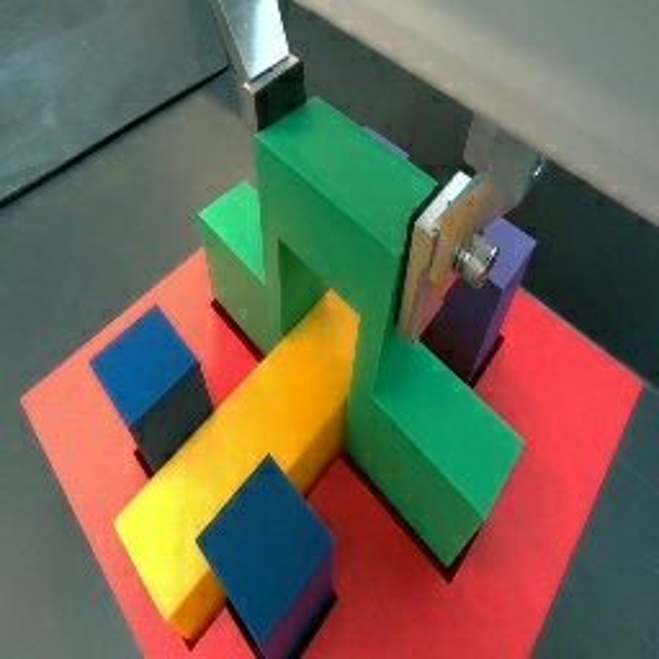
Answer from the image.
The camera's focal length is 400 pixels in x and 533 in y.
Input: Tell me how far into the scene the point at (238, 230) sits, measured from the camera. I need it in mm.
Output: 203 millimeters
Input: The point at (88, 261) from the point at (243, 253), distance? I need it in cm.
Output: 19.8 centimeters
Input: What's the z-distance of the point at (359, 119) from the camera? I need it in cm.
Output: 37.1 centimeters
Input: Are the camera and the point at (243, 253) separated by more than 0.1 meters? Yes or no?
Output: yes
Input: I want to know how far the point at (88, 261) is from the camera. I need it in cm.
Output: 32.3 centimeters
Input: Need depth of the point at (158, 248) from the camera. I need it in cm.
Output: 32.9 centimeters
